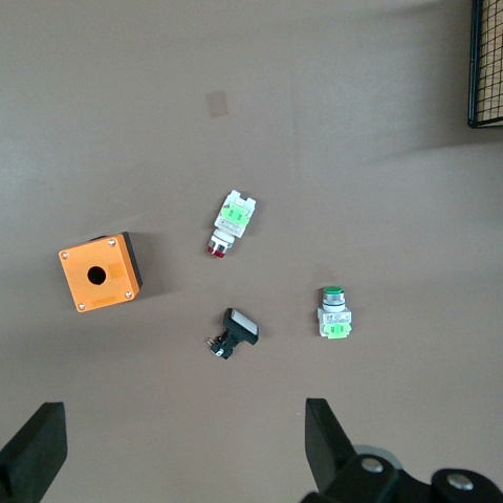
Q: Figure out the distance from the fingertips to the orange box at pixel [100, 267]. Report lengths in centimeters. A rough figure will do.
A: about 34 centimeters
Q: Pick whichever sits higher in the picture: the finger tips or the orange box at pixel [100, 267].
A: the orange box at pixel [100, 267]
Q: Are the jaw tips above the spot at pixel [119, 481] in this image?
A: yes
